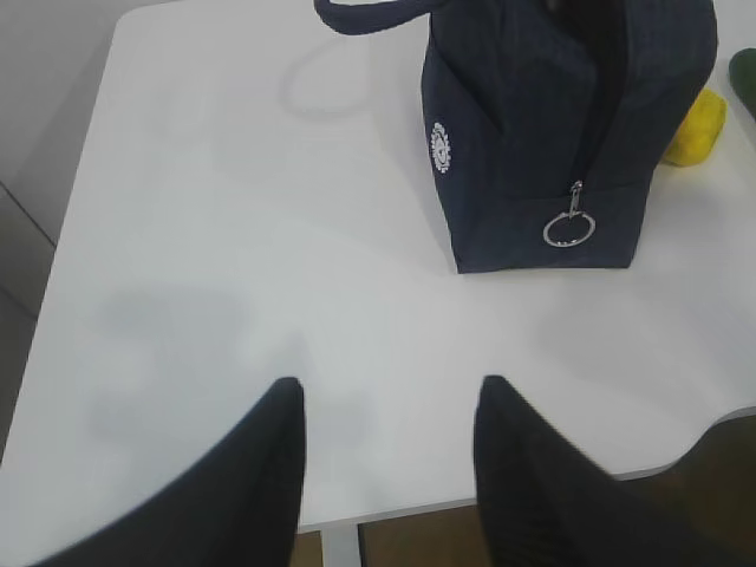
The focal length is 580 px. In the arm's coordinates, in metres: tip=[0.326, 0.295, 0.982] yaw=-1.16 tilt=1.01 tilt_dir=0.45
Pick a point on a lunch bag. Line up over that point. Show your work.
Lunch bag: at (555, 129)
Spot straight below the gripper: below the picture
Offset right in the picture: about 0.082 m
Offset up in the picture: about 0.196 m
Picture right, in the arm's axes = (cos(yaw), sin(yaw)) = (cos(-1.16), sin(-1.16)) = (0.399, -0.917)
Picture up, in the arm's axes = (-sin(yaw), cos(yaw)) = (0.917, 0.399)
Move = offset right * picture right + offset up * picture up = 0.082 * (0.399, -0.917) + 0.196 * (0.917, 0.399) = (0.212, 0.003) m
Target = tip + move = (0.326, 0.295) + (0.212, 0.003) = (0.538, 0.298) m
Distance to move = sqrt(0.212^2 + 0.003^2) = 0.212 m
Already lined up (within 0.02 m)? 0.212 >= 0.02, so no
